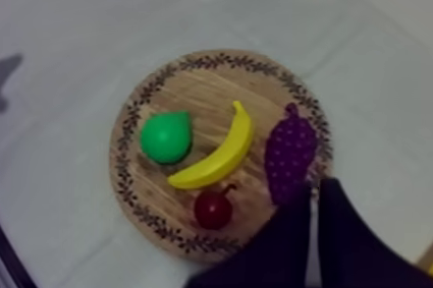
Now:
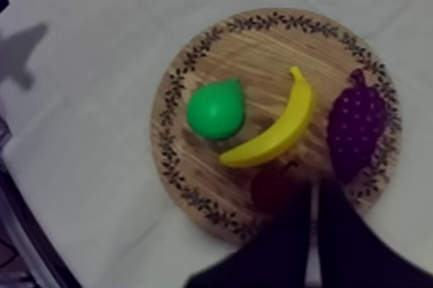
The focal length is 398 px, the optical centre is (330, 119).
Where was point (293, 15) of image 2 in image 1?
[238, 56]
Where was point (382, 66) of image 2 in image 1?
[316, 101]
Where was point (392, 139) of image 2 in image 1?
[324, 167]
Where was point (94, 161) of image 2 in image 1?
[58, 180]
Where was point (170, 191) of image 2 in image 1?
[124, 208]
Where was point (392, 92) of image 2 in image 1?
[325, 124]
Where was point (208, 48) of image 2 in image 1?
[162, 83]
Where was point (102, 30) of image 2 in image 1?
[70, 63]
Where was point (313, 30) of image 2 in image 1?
[255, 68]
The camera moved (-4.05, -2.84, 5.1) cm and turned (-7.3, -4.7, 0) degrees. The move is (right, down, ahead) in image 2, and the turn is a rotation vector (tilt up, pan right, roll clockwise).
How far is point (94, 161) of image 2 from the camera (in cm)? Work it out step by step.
Match in image 1: (58, 180)
Lens distortion: too large to triangulate
Depth by eye ≈ 43.5 cm
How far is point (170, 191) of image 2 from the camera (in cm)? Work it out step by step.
Match in image 1: (124, 208)
Lens distortion: too large to triangulate
Depth by eye ≈ 42.6 cm
